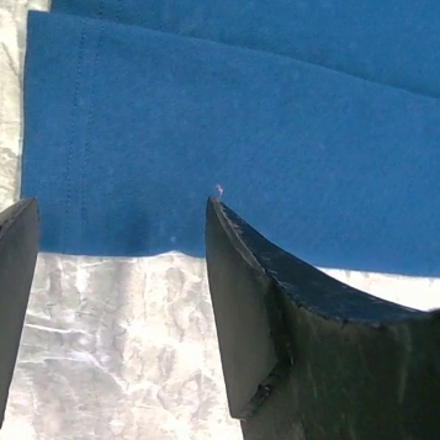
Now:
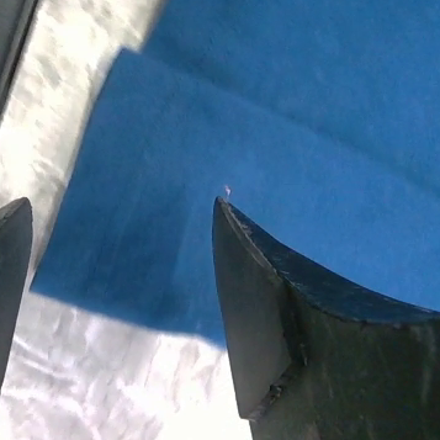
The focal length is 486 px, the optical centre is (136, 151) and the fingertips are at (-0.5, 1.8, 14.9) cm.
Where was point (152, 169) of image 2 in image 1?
[89, 109]
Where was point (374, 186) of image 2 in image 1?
[283, 76]
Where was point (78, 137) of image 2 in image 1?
[15, 107]
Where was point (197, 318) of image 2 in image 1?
[170, 231]
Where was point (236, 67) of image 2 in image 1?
[132, 6]
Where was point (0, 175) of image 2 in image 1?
out of view
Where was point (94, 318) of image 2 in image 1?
[79, 266]
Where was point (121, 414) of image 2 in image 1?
[134, 353]
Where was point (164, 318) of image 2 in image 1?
[141, 241]
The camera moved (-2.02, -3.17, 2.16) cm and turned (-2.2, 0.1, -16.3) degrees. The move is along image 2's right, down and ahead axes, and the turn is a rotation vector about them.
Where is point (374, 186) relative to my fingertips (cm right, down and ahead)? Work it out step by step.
Same point in image 1: (283, 76)
Lens distortion: small
Without the rotation = (283, 76) rotated by (2.2, -0.1, 16.3) degrees = (301, 102)
Disparity in y = 102 − 186 = -84 px
Pixels from centre = 102 − 151 = -49 px
Depth = (focal length × move down − pixels from centre × move ahead) / disparity = (486 × (-3.17) − (-49) × 2.16) / (-84) = (-1540.62 − (-105.84)) / (-84) = -1434.78 / (-84) = 17.1 cm
Right of the camera = (x − centre x) × depth / focal length = (374 − 136) × 17.1 / 486 = 8.4 cm
Down from the camera = (y − centre y) × depth / focal length = (186 − 151) × 17.1 / 486 = 1.2 cm
From the fingertips = (right, down, depth) − fingertips = (8.4, 1.2, 17.1) − (-0.5, 1.8, 14.9) = (8.9, -0.6, 2.2) cm
Would the fingertips close on that exact spot? no
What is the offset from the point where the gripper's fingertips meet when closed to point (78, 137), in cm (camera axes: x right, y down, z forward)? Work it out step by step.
Same point in image 1: (15, 107)
Lens distortion: small
Without the rotation = (15, 107) rotated by (2.2, -0.1, 16.3) degrees = (33, 56)
Disparity in y = 56 − 137 = -81 px
Pixels from centre = 56 − 151 = -95 px
Depth = (focal length × move down − pixels from centre × move ahead) / disparity = (486 × (-3.17) − (-95) × 2.16) / (-81) = (-1540.62 − (-205.2)) / (-81) = -1335.42 / (-81) = 16.5 cm
Right of the camera = (x − centre x) × depth / focal length = (78 − 136) × 16.5 / 486 = -2.0 cm
Down from the camera = (y − centre y) × depth / focal length = (137 − 151) × 16.5 / 486 = -0.5 cm
From the fingertips = (right, down, depth) − fingertips = (-2.0, -0.5, 16.5) − (-0.5, 1.8, 14.9) = (-1.5, -2.3, 1.6) cm
Would the fingertips close on that exact spot? no
